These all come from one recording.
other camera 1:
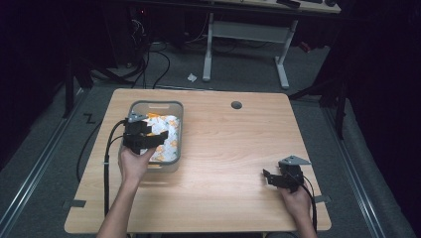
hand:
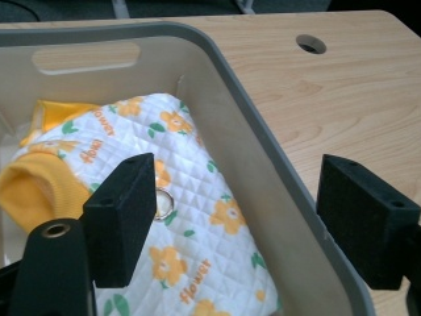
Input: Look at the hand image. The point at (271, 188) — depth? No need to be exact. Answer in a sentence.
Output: The range from the camera to the point at (271, 188) is 196 mm.
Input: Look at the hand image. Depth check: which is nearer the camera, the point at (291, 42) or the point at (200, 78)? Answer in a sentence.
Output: Comparing the point at (291, 42) and the point at (200, 78), the smaller distance from the camera belongs to the point at (200, 78).
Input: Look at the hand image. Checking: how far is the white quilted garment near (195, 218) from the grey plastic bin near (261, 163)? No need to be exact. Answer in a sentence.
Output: The white quilted garment near (195, 218) and the grey plastic bin near (261, 163) are 62 mm apart.
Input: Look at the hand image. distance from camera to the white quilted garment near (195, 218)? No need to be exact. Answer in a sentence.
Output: The estimated depth of the white quilted garment near (195, 218) from the camera is 211 mm.
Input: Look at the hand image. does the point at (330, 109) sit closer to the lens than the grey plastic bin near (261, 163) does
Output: no
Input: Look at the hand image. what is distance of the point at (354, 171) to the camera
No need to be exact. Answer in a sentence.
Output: The point at (354, 171) has a depth from the camera of 86 mm.
